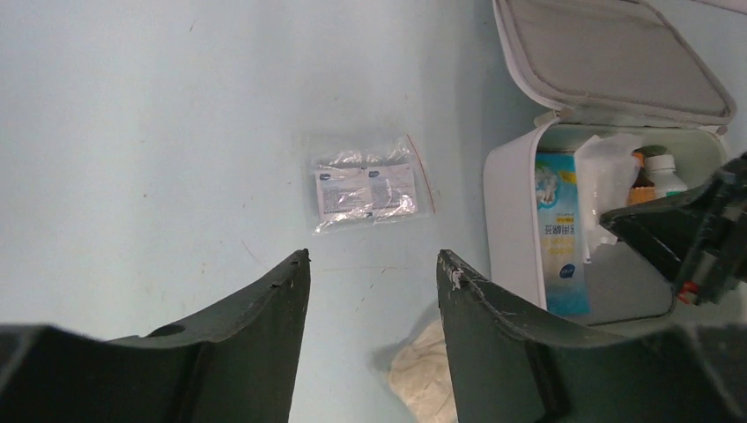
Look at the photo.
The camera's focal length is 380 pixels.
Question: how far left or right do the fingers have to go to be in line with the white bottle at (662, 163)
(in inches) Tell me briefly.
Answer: Looks like 13.2 inches to the right.

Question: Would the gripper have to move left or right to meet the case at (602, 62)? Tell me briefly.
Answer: Easy: right.

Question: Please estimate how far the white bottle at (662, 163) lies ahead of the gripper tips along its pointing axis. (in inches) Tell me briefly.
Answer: About 9.5 inches, forward only.

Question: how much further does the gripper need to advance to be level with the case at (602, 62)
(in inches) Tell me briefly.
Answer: 11.2 inches ahead.

